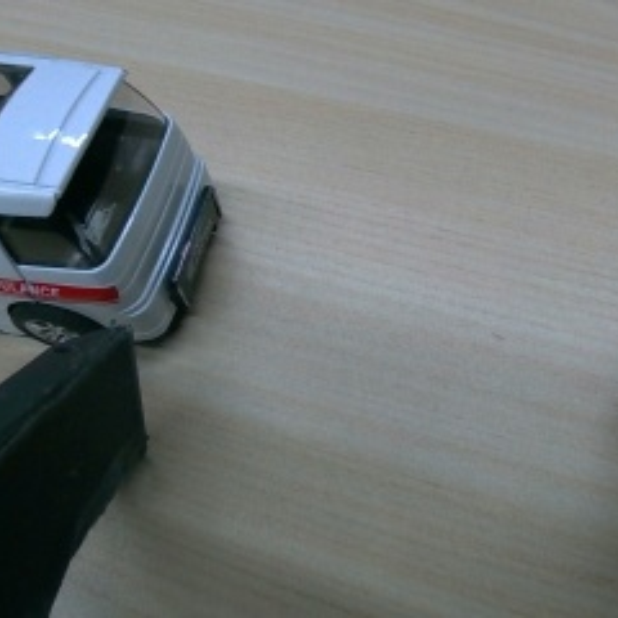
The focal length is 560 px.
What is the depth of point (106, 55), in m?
0.15
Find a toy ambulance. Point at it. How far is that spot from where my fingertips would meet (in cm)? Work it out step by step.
Where the fingertips would meet: pixel (401, 341), depth: about 11.2 cm
Toy ambulance: pixel (27, 217), depth: about 7.9 cm
Ahead = object depth - fingertip depth = 7.9 - 11.2 = -3.3 cm
Right of the fingertips: about -5.6 cm
Down from the fingertips: about -1.9 cm
Total distance = sqrt(ahead^2 + right^2 + down^2) = sqrt((-3.3)^2 + (-5.6)^2 + (-1.9)^2) = 6.8 cm
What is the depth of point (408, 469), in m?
0.10
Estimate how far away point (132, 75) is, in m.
0.14
